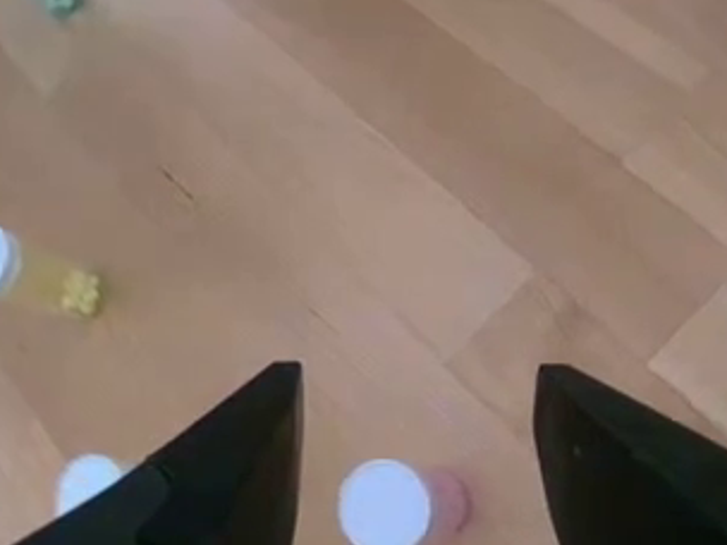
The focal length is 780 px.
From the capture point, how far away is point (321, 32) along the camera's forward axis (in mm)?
334

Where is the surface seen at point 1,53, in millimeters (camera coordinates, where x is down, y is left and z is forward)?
(-114, 188, 395)

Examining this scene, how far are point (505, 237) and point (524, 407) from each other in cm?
6.2

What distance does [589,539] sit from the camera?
0.089m

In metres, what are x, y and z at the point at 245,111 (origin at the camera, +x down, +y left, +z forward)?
(-0.070, 0.052, 0.336)

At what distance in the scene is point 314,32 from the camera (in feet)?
1.098

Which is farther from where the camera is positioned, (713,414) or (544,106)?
(544,106)

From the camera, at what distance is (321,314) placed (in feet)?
0.981

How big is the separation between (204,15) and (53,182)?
0.106 metres

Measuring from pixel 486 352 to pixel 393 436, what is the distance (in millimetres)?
45

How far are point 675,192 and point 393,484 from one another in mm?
143

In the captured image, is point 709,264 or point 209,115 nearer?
point 709,264

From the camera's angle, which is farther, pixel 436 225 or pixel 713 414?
pixel 436 225

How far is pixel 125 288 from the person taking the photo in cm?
33.1

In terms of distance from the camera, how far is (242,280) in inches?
12.34

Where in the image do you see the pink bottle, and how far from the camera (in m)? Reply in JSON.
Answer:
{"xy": [398, 510], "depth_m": 0.209}

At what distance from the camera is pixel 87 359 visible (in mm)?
328

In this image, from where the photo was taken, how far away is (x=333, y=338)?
0.295 metres
